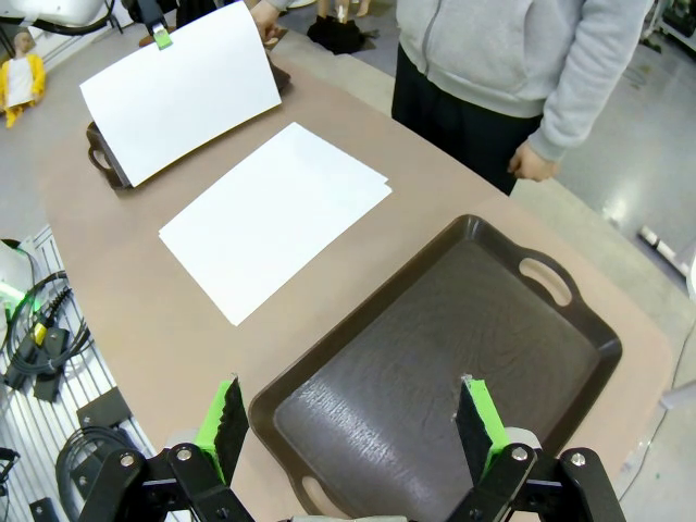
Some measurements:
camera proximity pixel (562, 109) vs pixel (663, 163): pixel (562, 109)
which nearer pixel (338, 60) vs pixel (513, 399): pixel (513, 399)
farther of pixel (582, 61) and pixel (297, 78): pixel (297, 78)
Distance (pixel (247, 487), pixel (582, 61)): 73.4 cm
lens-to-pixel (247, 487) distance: 39.1 cm
